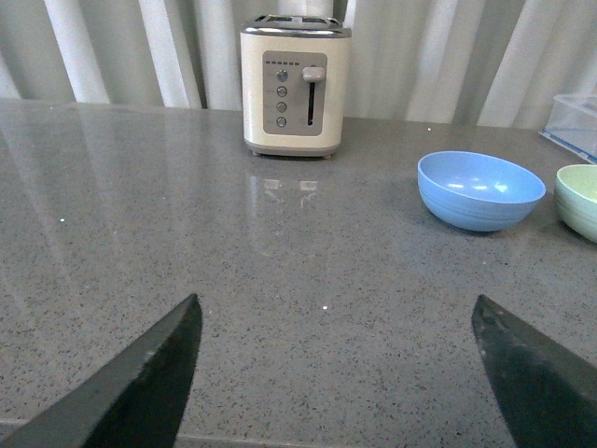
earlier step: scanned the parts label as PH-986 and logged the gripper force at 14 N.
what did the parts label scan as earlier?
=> the parts label scanned as PH-986.
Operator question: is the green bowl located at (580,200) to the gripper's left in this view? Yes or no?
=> No.
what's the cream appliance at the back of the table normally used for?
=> it's a toaster, so it's normally used for toasting bread.
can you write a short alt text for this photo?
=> a cream toaster and a couple of bowls on a speckled grey surface in front of a pale curtain.
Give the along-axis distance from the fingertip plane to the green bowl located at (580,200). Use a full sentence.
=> The forward distance from the fingertips along the gripper's pointing direction to the green bowl located at (580,200) is 275 mm.
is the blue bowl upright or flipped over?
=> the blue bowl is sitting upright.
